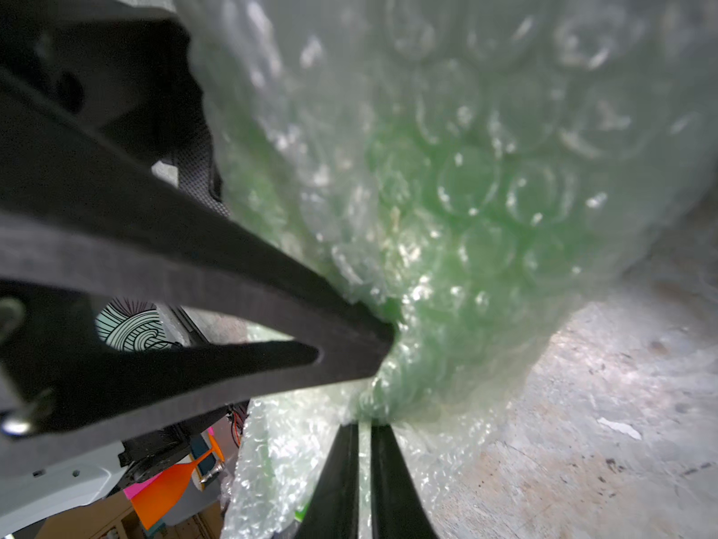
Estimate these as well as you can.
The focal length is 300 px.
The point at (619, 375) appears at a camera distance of 4.0 inches.
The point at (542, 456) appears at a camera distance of 5.1 inches.
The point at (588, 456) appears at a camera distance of 4.6 inches.
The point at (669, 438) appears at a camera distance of 3.9 inches.
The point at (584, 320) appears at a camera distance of 4.0 inches.
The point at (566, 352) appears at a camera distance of 4.3 inches.
